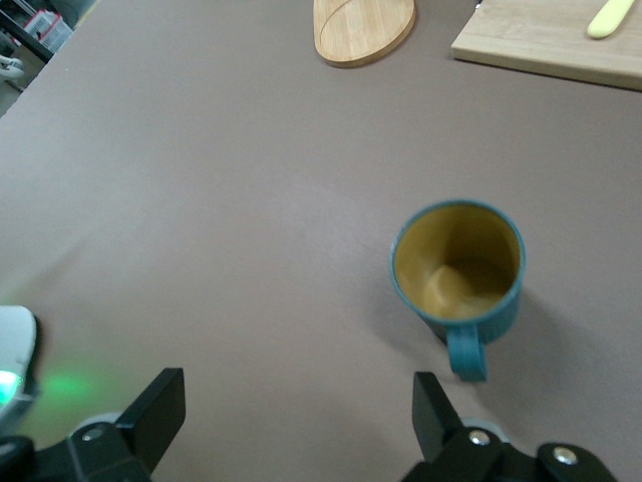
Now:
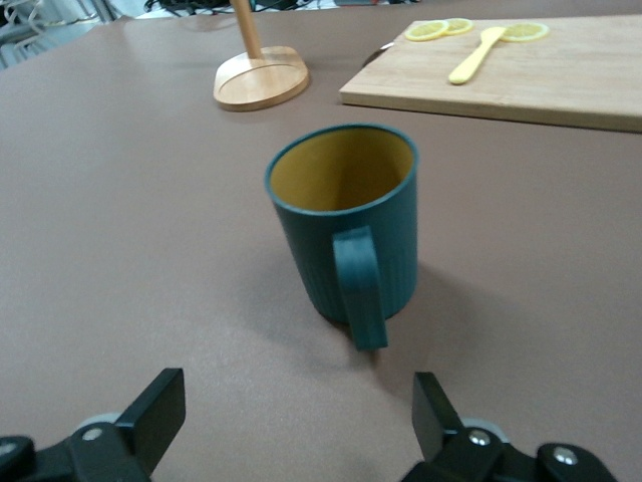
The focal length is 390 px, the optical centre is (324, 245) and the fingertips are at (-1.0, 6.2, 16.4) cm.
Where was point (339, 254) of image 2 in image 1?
[451, 348]
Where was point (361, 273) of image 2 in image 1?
[467, 360]
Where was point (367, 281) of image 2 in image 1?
[471, 365]
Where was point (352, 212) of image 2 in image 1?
[463, 323]
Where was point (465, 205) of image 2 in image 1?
[580, 222]
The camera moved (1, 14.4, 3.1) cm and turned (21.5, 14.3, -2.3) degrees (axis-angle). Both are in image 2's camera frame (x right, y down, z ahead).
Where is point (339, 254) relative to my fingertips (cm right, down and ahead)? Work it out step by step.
Match in image 1: (451, 348)
Lens distortion: small
Corrected for the turn = (451, 348) rotated by (-21.5, -14.3, 2.3) degrees = (355, 525)
Shift in y = 525 − 254 = 271 px
Pixels from centre = 525 − 245 = 280 px
Depth = (focal length × move down − pixels from centre × move ahead) / shift = (390 × 14.4 − 280 × 3.1) / 271 = (5616 − 868) / 271 = 4748 / 271 = 17.5 cm
Right of the camera = (x − centre x) × depth / focal length = (339 − 324) × 17.5 / 390 = 0.7 cm
Down from the camera = (y − centre y) × depth / focal length = (254 − 245) × 17.5 / 390 = 0.4 cm
From the fingertips = (right, down, depth) − fingertips = (0.7, 0.4, 17.5) − (-1.0, 6.2, 16.4) = (1.7, -5.8, 1.1) cm
Between the fingers? no
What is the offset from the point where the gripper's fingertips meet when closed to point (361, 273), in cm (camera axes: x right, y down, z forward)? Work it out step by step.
Match in image 1: (467, 360)
Lens distortion: small
Corrected for the turn = (467, 360) rotated by (-21.5, -14.3, 2.3) degrees = (372, 540)
Shift in y = 540 − 273 = 267 px
Pixels from centre = 540 − 245 = 295 px
Depth = (focal length × move down − pixels from centre × move ahead) / shift = (390 × 14.4 − 295 × 3.1) / 267 = (5616 − 914.5) / 267 = 4701.5 / 267 = 17.6 cm
Right of the camera = (x − centre x) × depth / focal length = (361 − 324) × 17.6 / 390 = 1.7 cm
Down from the camera = (y − centre y) × depth / focal length = (273 − 245) × 17.6 / 390 = 1.3 cm
From the fingertips = (right, down, depth) − fingertips = (1.7, 1.3, 17.6) − (-1.0, 6.2, 16.4) = (2.7, -4.9, 1.2) cm
Between the fingers? no
